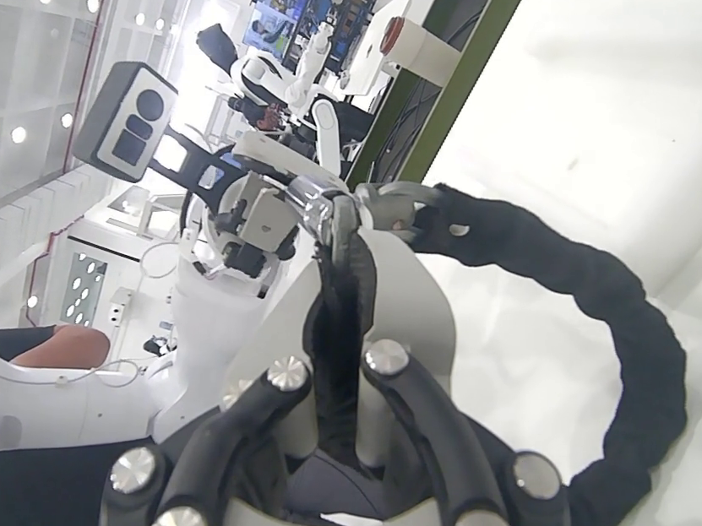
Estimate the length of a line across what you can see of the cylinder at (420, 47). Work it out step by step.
Actual size ≈ 7.4 cm
Endpoints: (410, 69), (428, 32)
Size in pixels = √((428 - 410)² + (69 - 32)²) = 41 px
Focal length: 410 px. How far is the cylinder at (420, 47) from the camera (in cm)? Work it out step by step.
Distance = focal length × actual size / size in pixels = 410 × 7.4 / 41 = 74.0 cm
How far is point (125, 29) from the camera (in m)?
6.238
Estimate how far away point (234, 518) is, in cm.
6.3
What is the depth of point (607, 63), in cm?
32.6
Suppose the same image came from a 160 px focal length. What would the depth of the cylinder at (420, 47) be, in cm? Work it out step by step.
Distance = focal length × actual size / size in pixels = 160 × 7.4 / 41 = 28.9 cm
